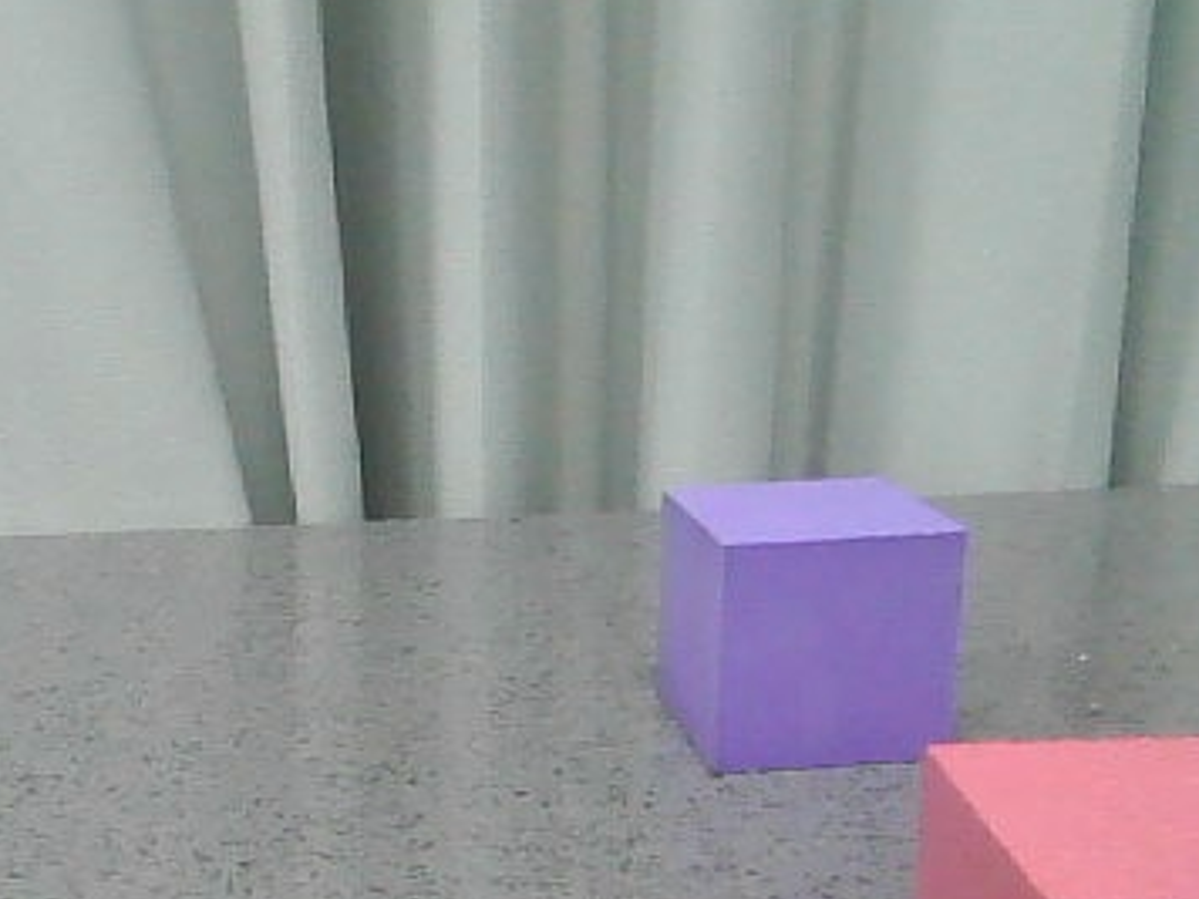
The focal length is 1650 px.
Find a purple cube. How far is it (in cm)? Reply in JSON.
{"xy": [806, 590], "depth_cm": 39.8}
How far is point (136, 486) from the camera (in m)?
0.652
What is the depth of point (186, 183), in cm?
62.2
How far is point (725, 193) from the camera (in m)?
0.631
